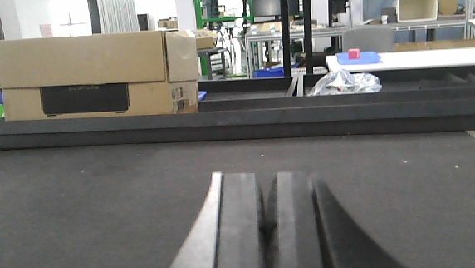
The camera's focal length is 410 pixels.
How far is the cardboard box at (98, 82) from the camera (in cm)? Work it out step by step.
Real size ~ 21.1 cm
Edges: (96, 35), (100, 115)
Size in pixels = sqrt((100 - 96)**2 + (115 - 35)**2) = 80 px
Distance = focal length * real size / size in pixels = 410 * 21.1 / 80 = 108.1 cm
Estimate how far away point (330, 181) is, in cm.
76.8
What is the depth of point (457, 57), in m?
2.114
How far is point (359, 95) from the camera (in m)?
1.195
